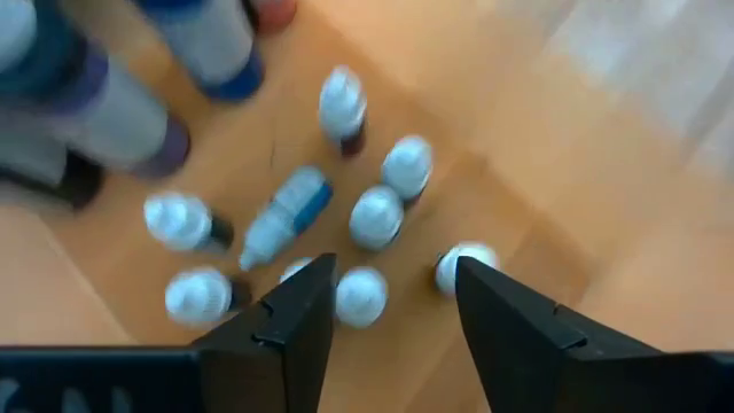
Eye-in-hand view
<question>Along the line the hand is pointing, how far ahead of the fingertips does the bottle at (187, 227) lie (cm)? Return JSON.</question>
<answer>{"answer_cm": 2.0}</answer>
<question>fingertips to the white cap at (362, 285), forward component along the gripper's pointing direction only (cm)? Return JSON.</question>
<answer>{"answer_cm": 1.0}</answer>
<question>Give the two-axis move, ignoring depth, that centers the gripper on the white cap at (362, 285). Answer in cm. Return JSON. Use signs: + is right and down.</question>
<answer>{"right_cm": -1.2, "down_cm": 0.9}</answer>
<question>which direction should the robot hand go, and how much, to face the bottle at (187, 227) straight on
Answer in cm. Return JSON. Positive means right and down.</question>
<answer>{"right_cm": -7.3, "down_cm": -0.6}</answer>
